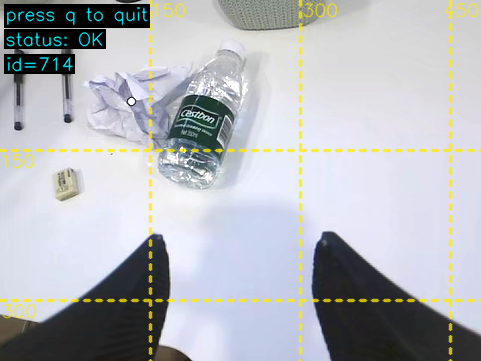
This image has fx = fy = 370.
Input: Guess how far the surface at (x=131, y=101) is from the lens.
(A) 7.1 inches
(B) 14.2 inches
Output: (B)
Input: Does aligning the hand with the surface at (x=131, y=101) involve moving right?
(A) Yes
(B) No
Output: (B)
